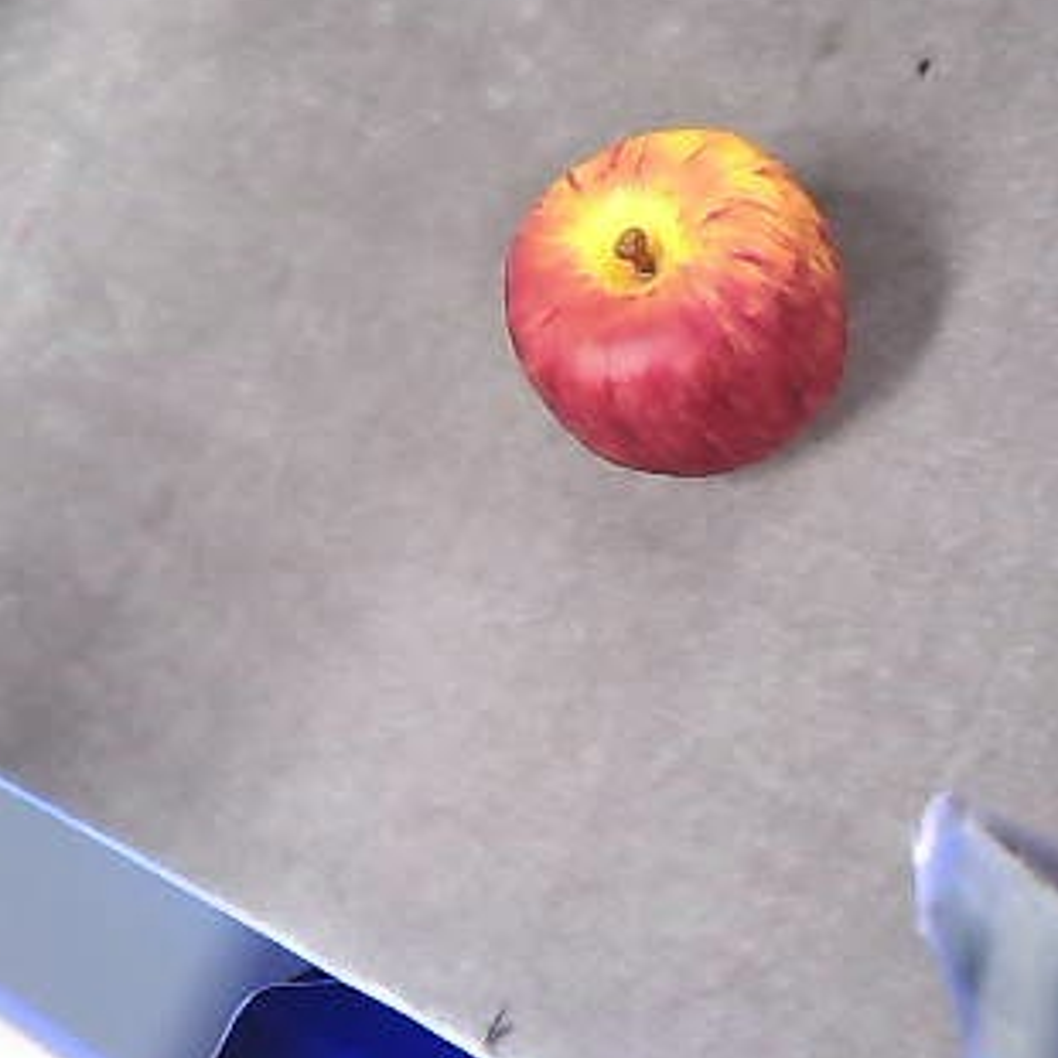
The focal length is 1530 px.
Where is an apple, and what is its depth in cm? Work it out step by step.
Location: (677, 308)
Endpoints: (601, 150), (755, 458)
Apparent span = √((755 − 601)² + (458 − 150)²) = 344 px
True span ≈ 7.5 cm
Depth = focal length × true span ÷ apparent span = 1530 × 7.5 ÷ 344 = 33.4 cm
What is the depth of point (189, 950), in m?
1.25
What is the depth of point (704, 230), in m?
0.31
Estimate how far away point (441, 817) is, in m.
0.37
